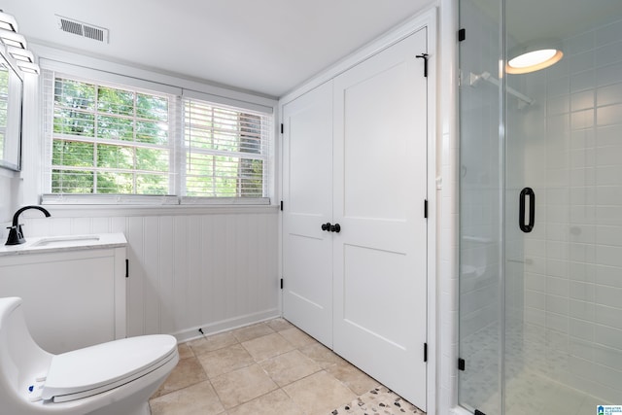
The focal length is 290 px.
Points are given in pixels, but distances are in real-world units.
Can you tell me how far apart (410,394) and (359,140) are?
1.65 m

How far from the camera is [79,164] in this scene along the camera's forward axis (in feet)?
6.94

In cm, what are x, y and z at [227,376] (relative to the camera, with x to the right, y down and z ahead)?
(-57, 116, 198)

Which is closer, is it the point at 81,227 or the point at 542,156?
the point at 542,156

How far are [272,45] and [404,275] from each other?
177 centimetres

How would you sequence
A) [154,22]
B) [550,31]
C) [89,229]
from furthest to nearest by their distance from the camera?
[89,229] > [154,22] > [550,31]

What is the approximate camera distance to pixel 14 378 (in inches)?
42.0

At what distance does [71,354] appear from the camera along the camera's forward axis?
1.33m

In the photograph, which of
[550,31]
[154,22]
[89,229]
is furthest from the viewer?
[89,229]

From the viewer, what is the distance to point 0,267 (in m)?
1.37

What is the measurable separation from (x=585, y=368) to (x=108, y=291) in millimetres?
2500

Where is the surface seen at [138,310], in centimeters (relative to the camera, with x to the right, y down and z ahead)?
(-136, 81, 227)

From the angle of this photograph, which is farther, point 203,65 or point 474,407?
point 203,65

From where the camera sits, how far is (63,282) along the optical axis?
151cm

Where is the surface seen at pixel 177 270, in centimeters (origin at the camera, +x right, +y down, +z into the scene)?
(-114, 54, 245)

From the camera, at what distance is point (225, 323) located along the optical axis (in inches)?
106

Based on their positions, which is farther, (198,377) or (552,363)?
(198,377)

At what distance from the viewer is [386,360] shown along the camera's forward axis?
1877 millimetres

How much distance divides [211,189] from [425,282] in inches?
77.5

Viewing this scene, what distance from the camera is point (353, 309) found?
2139 millimetres

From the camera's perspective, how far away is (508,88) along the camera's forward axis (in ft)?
4.90

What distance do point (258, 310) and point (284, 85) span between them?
2.21 m

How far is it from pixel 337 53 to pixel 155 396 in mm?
2586
